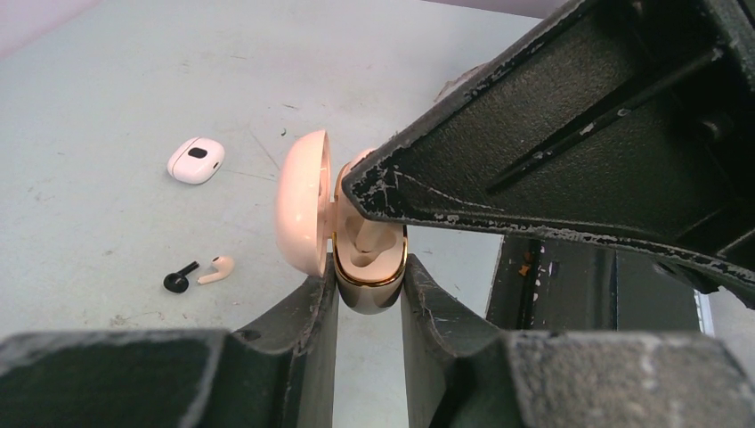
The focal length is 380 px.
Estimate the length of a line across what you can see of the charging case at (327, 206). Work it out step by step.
Real size ≈ 5.9 cm
Edges: (297, 140), (375, 312)
Size in the image = √((375 − 297)² + (312 − 140)²) = 189 px
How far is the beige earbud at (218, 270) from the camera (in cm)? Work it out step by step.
Real size ≈ 2.7 cm
Edges: (209, 283), (229, 256)
Size in the image = √((229 − 209)² + (283 − 256)²) = 34 px
Depth = focal length × real size / size in the image = 380 × 2.7 / 34 = 30.2 cm
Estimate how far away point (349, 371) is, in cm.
27.2
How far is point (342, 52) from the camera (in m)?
0.53
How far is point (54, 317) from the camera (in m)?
0.30
